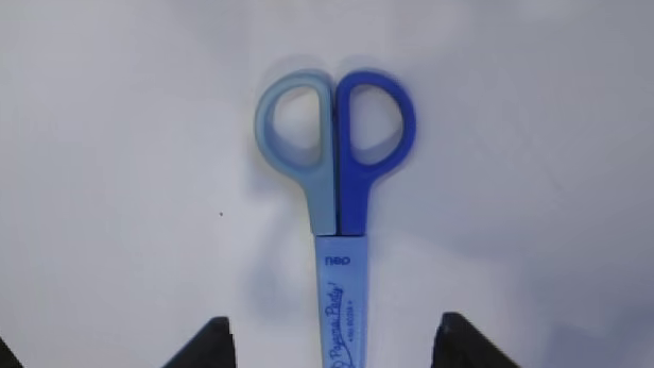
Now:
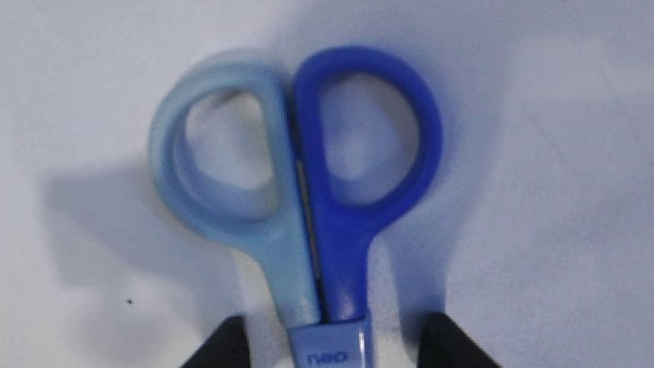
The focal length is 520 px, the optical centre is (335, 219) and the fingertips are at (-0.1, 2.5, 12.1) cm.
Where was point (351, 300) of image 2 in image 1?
[356, 222]
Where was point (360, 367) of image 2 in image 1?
[358, 271]
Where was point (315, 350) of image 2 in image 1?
[331, 253]
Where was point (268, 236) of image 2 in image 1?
[312, 174]
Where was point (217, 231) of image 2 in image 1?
[285, 167]
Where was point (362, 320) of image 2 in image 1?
[362, 237]
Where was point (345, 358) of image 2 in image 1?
[348, 262]
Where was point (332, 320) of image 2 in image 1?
[343, 234]
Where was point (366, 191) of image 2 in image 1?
[372, 157]
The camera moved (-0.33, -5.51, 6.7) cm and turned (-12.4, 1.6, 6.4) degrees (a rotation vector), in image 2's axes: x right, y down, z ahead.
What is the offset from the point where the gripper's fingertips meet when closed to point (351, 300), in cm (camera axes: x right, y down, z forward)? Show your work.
In image 1: (356, 222)
Lens distortion: small
Without the rotation = (356, 222) rotated by (12.4, -1.6, -6.4) degrees = (336, 106)
Parallax in y = 106 - 300 = -194 px
Pixels from centre = 106 - 219 = -113 px
Depth = (focal length · move down - pixels from centre · move ahead) / parallax = (520 · (-5.51) - (-113) · 6.7) / (-194) = (-2865.2 - (-757.1)) / (-194) = -2108.1 / (-194) = 10.9 cm
Right of the camera = (x - centre x) · depth / focal length = (351 - 335) · 10.9 / 520 = 0.3 cm
Down from the camera = (y - centre y) · depth / focal length = (300 - 219) · 10.9 / 520 = 1.7 cm
From the fingertips = (right, down, depth) - fingertips = (0.3, 1.7, 10.9) - (-0.1, 2.5, 12.1) = (0.4, -0.8, -1.2) cm
Between the fingers? maybe
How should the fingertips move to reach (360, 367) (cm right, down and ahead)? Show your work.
In image 1: (358, 271)
Lens distortion: small
Without the rotation = (358, 271) rotated by (12.4, -1.6, -6.4) degrees = (343, 156)
Parallax in y = 156 - 367 = -211 px
Pixels from centre = 156 - 219 = -63 px
Depth = (focal length · move down - pixels from centre · move ahead) / parallax = (520 · (-5.51) - (-63) · 6.7) / (-211) = (-2865.2 - (-422.1)) / (-211) = -2443.1 / (-211) = 11.6 cm
Right of the camera = (x - centre x) · depth / focal length = (360 - 335) · 11.6 / 520 = 0.6 cm
Down from the camera = (y - centre y) · depth / focal length = (367 - 219) · 11.6 / 520 = 3.3 cm
From the fingertips = (right, down, depth) - fingertips = (0.6, 3.3, 11.6) - (-0.1, 2.5, 12.1) = (0.7, 0.8, -0.5) cm
Between the fingers? yes
